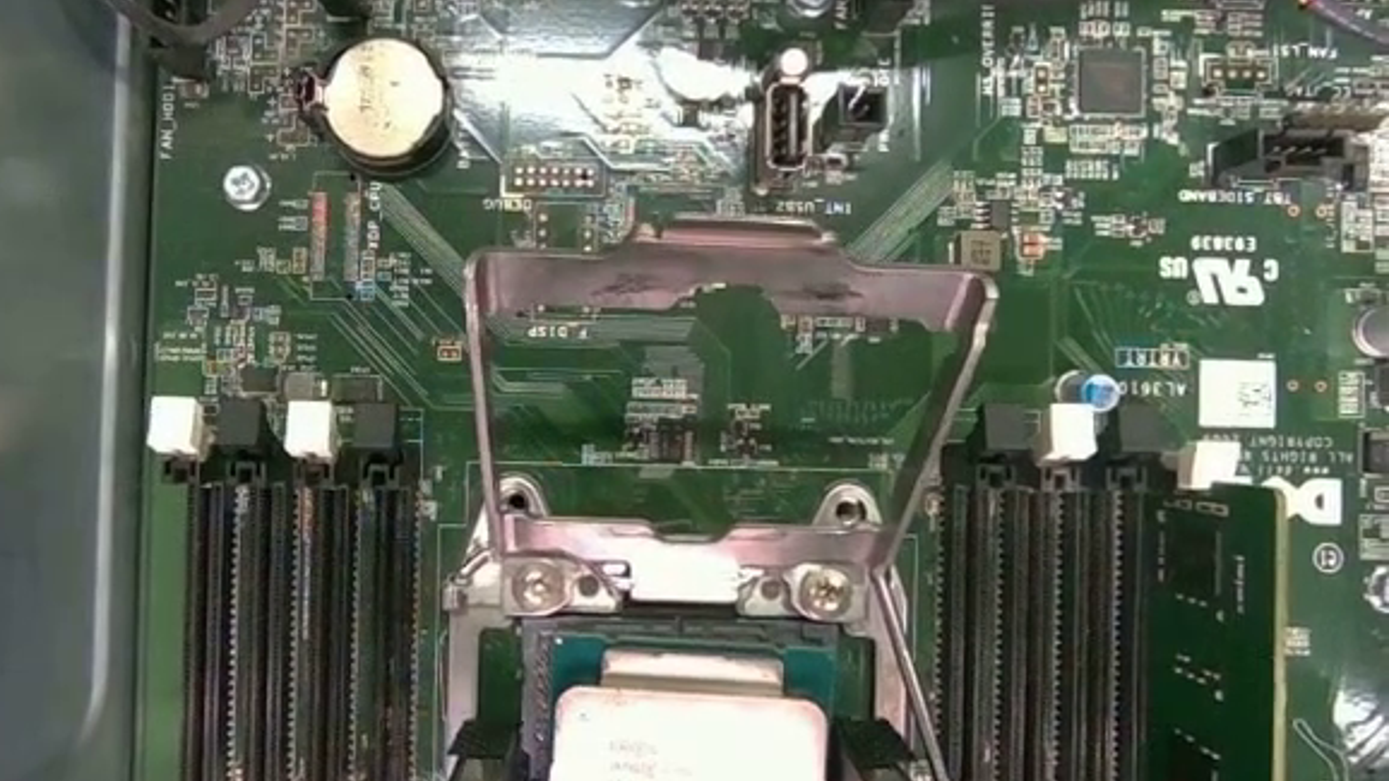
Hey, how wide's the white sticker at x=1236, y=388? Answer in a sentence.
It measures about 1.3 cm.
Please report the distance between the lens and the metal drive bracket at x=794, y=260. Answer in a sentence.
That's 16.0 cm.
Guess how far the white sticker at x=1236, y=388 is from the lens. Answer in a sentence.
The white sticker at x=1236, y=388 sits about 16.3 cm away.
